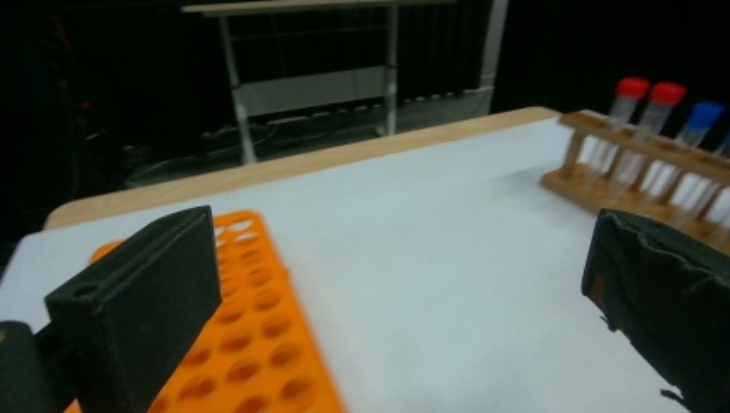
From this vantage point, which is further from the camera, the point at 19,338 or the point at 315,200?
the point at 315,200

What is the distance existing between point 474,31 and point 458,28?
0.445ft

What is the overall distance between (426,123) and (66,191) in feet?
5.723

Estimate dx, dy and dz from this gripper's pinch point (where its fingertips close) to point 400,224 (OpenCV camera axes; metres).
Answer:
(0.026, 0.010, 0.263)

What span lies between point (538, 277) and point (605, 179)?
18.8 cm

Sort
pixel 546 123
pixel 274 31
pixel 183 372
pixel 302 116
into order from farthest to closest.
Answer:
1. pixel 302 116
2. pixel 274 31
3. pixel 546 123
4. pixel 183 372

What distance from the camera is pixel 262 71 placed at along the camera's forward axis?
6.157 ft

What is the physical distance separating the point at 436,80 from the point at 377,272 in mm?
2421

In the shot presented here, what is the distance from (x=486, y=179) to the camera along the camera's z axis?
1.481 feet

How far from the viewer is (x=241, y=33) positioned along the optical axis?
1.751 metres

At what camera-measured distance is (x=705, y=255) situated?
64 mm

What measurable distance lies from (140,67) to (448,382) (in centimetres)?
177.2

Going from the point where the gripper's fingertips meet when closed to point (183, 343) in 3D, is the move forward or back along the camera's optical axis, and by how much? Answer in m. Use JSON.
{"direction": "back", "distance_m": 0.039}

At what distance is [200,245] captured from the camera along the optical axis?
8.1cm

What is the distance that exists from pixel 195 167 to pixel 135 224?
5.173 ft

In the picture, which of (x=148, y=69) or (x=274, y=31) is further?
(x=274, y=31)

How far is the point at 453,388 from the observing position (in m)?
0.233

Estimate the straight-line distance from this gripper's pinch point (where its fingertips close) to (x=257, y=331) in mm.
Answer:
138

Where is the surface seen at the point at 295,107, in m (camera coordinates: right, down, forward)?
(-0.336, -0.480, 1.797)

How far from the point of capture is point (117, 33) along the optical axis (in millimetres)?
1508

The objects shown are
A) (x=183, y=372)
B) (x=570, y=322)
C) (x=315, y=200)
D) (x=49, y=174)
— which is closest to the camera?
(x=183, y=372)

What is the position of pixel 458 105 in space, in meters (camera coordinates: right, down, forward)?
(0.619, -0.672, 2.470)

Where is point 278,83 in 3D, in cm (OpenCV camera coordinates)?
(-39.6, -56.4, 169.9)

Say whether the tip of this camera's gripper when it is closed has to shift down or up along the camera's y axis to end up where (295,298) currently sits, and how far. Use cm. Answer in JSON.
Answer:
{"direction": "down", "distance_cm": 5.0}

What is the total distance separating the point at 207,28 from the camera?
184.6cm

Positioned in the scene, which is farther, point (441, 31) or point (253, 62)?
point (441, 31)

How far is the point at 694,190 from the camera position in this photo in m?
0.419
